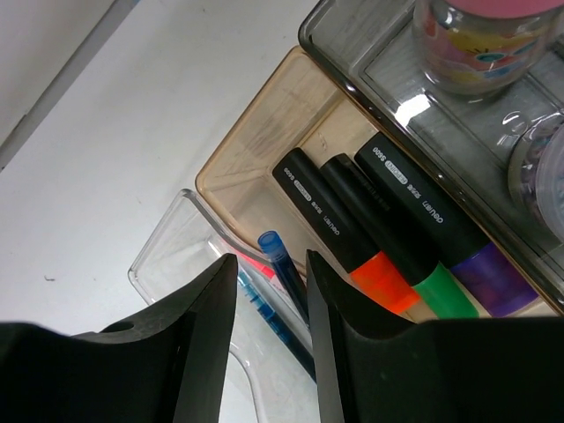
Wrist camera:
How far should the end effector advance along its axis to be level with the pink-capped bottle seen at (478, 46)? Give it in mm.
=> 18 millimetres
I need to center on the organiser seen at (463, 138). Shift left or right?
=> Right
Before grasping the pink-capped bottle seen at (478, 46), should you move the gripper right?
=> Yep
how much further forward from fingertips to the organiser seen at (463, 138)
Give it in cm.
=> 5.3 centimetres
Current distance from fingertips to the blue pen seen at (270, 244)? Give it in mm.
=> 6 millimetres
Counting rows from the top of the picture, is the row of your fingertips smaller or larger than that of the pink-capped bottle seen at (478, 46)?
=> Larger
